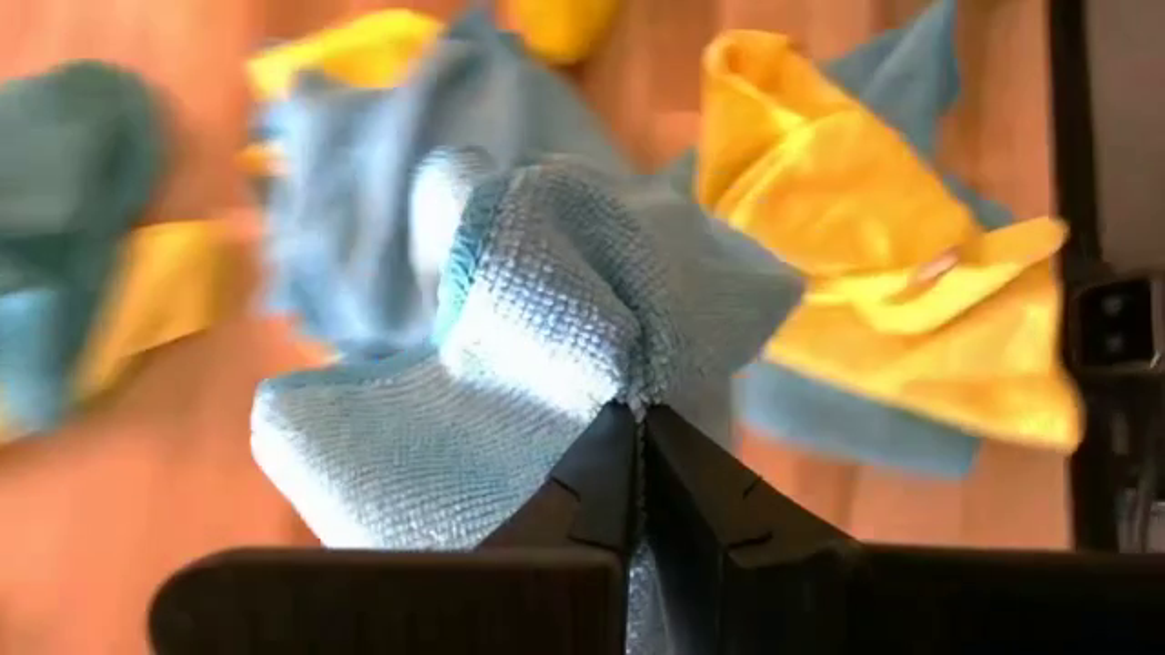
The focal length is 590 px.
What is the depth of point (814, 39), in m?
0.345
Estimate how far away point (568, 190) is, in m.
0.109
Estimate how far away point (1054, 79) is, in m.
0.326
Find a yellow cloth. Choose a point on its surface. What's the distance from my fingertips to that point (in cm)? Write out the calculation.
Where the fingertips would meet: pixel (641, 435), depth ≈ 11.0 cm
Yellow cloth: pixel (923, 321), depth ≈ 27.1 cm
Forward = object depth - fingertip depth = 27.1 - 11.0 = 16.1 cm
Right of the fingertips ≈ 14.6 cm
Down from the fingertips ≈ -2.4 cm
Distance = √(forward² + right² + down²) = √(16.1² + 14.6² + (-2.4)²) = 21.9 cm
